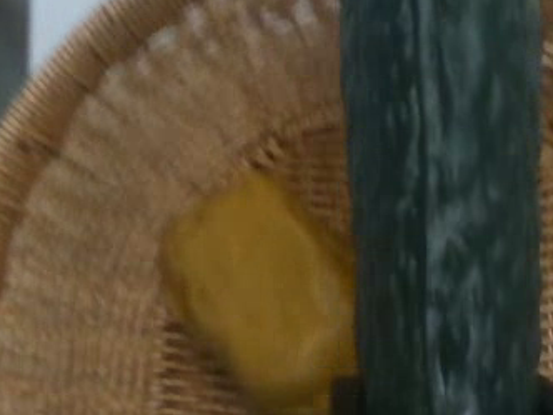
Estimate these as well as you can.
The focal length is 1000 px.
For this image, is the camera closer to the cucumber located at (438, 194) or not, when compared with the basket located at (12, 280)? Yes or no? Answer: yes
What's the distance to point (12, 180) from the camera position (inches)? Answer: 14.1 in
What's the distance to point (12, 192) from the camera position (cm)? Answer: 36.0 cm
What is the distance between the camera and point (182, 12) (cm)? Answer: 36.0 cm
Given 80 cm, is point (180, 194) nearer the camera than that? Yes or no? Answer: yes
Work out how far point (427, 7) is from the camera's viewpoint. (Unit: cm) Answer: 15.0 cm
